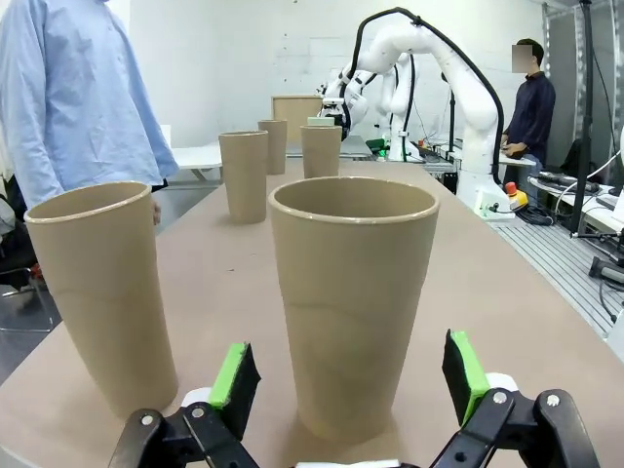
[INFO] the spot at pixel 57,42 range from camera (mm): 505
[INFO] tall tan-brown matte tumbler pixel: 353,284
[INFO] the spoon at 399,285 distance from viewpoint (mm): No spoon visible.
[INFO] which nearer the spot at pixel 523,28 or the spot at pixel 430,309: spot at pixel 430,309
